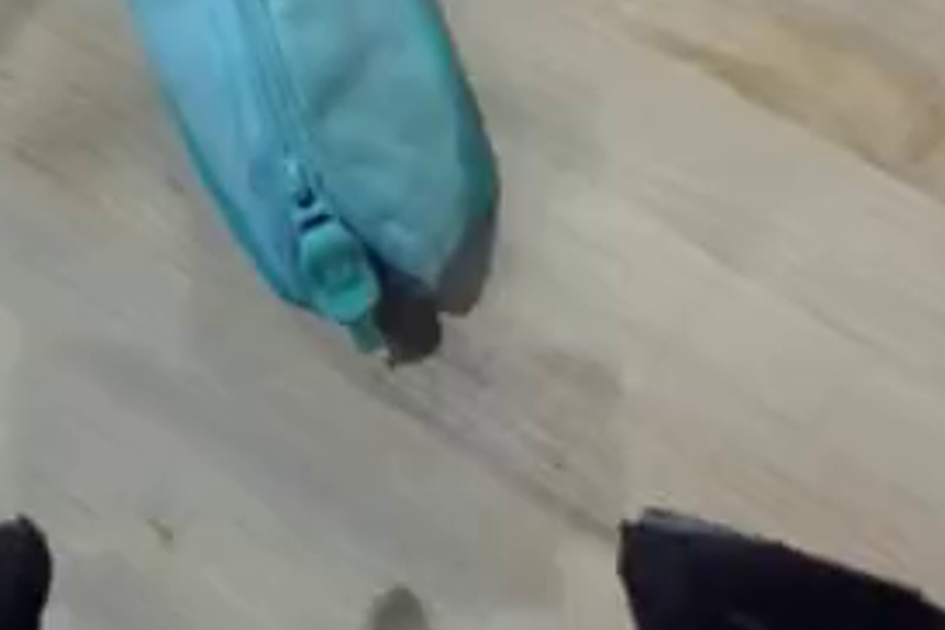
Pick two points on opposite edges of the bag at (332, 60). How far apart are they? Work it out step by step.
Physical size ≈ 7.4 cm
Edge pixels: (181, 124), (436, 16)
Size in pixels = √((436 − 181)² + (124 − 16)²) = 277 px
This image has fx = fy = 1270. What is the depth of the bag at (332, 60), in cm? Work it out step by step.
Distance = focal length × physical size / size in pixels = 1270 × 7.4 / 277 = 33.9 cm
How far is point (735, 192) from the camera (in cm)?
37.8
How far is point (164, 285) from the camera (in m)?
0.419
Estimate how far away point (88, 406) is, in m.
0.421
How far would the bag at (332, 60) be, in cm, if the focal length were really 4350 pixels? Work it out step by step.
Distance = focal length × physical size / size in pixels = 4350 × 7.4 / 277 = 116.2 cm
